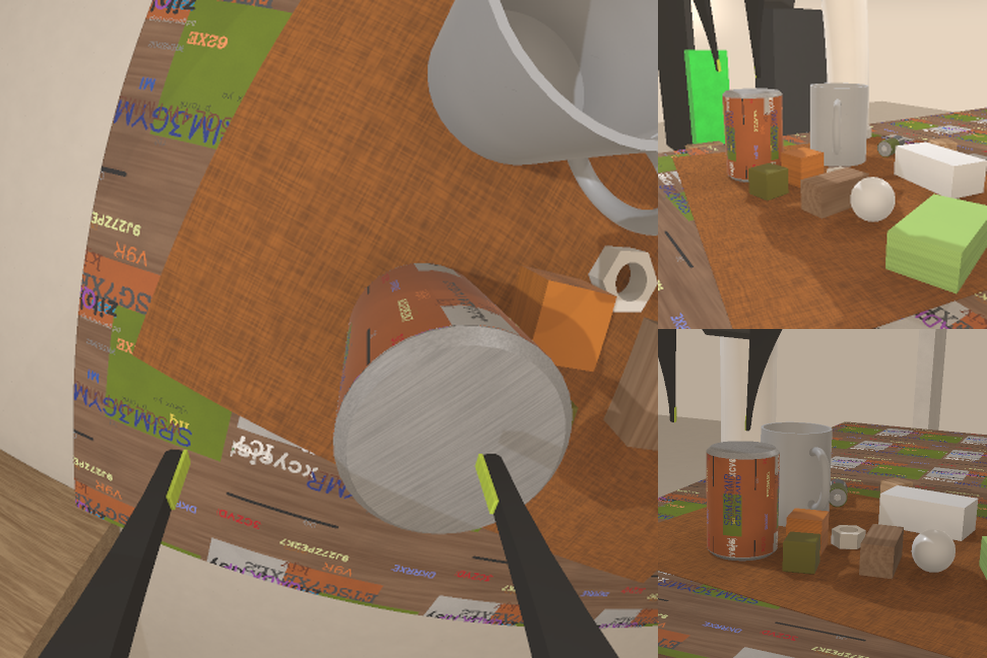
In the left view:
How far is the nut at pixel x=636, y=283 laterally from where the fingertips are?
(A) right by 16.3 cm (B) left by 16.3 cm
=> A
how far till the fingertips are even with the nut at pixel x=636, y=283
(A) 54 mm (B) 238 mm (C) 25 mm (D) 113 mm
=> D
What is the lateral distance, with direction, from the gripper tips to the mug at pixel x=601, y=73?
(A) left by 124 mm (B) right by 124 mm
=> B
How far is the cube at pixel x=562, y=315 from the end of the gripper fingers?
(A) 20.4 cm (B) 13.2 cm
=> B
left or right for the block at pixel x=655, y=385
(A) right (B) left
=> A
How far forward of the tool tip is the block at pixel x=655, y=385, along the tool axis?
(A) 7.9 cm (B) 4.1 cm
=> A
